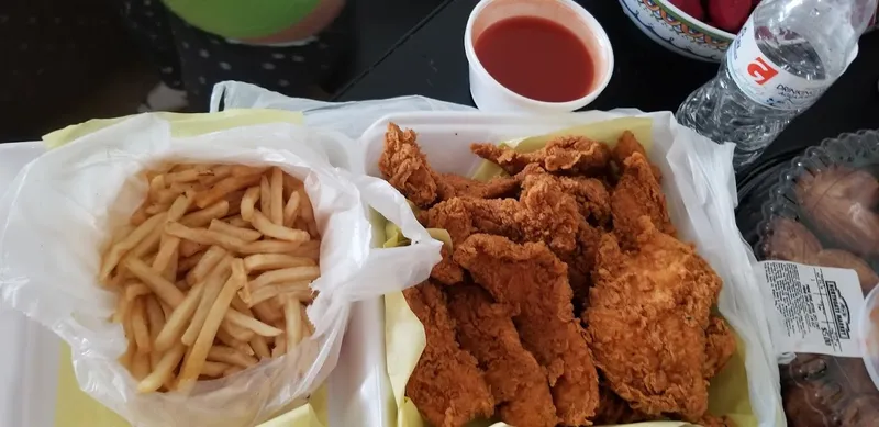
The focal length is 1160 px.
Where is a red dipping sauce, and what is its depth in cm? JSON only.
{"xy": [536, 58], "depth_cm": 73.0}
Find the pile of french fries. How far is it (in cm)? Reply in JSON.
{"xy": [212, 273], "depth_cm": 63.4}
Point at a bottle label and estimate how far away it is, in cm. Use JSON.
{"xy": [768, 76], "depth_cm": 65.9}
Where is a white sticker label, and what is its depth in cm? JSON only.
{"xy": [813, 307], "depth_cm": 66.6}
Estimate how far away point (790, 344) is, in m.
0.658
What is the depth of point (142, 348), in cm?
61.2
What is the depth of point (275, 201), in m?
0.648
